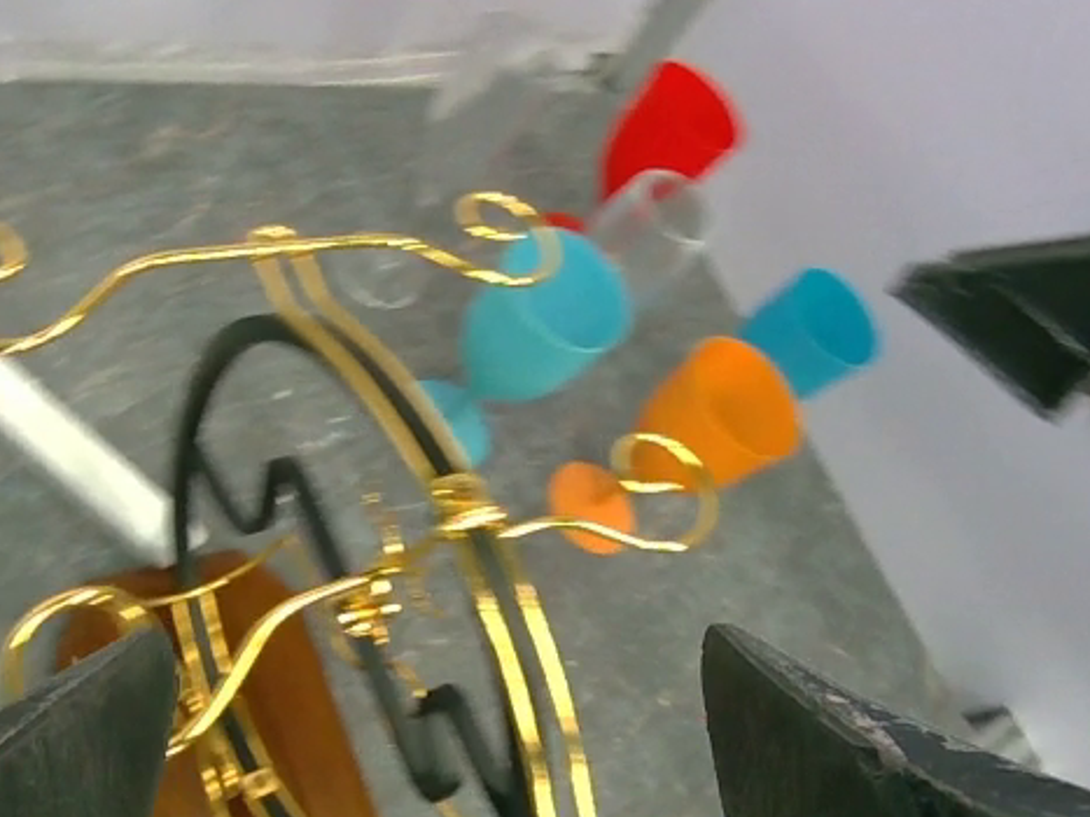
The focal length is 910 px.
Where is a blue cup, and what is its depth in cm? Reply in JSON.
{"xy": [535, 337], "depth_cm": 49.5}
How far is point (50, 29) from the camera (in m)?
0.58
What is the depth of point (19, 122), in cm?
58.6
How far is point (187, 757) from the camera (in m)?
0.46
